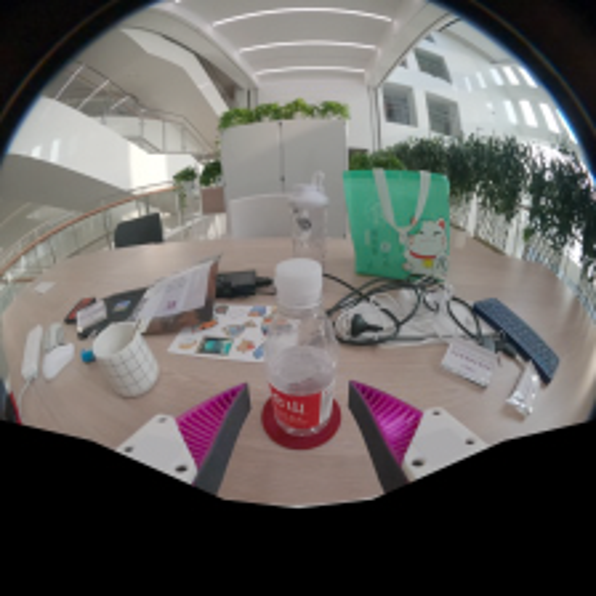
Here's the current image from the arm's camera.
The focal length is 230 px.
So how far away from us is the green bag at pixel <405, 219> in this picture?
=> 0.441 metres
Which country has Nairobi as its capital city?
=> Kenya
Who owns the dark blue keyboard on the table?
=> Can't tell from the photo
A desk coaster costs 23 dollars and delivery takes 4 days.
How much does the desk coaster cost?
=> 23 dollars
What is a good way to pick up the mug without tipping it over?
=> Grip it firmly and keep it upright
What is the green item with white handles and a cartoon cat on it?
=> A tote bag
